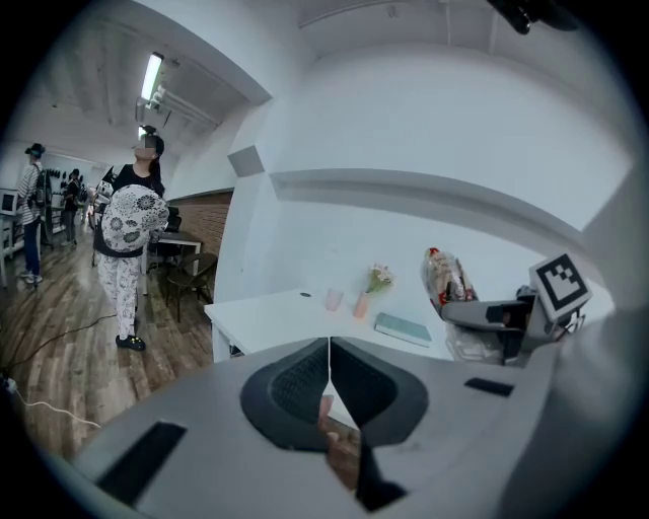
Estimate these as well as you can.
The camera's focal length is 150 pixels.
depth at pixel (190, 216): 218.7 cm
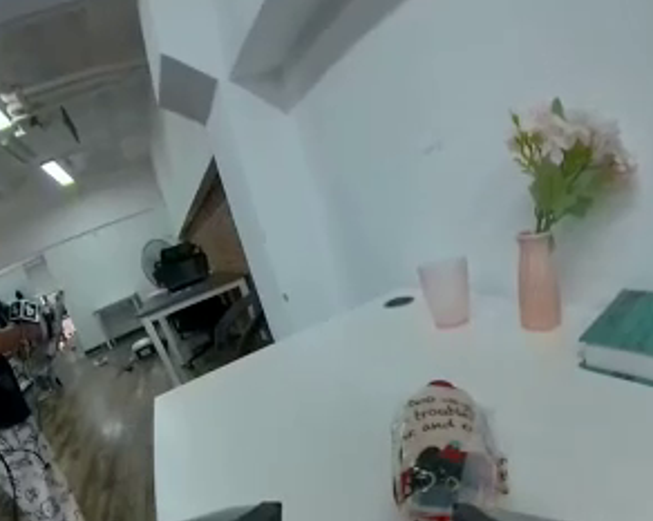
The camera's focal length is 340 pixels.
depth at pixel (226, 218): 241.8 cm
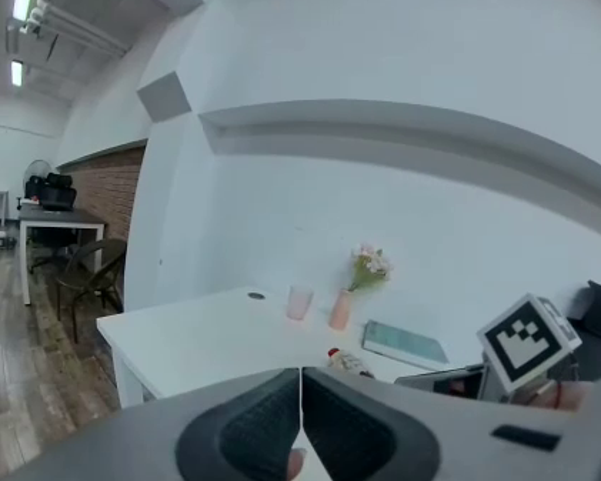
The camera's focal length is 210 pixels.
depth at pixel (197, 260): 106.4 cm
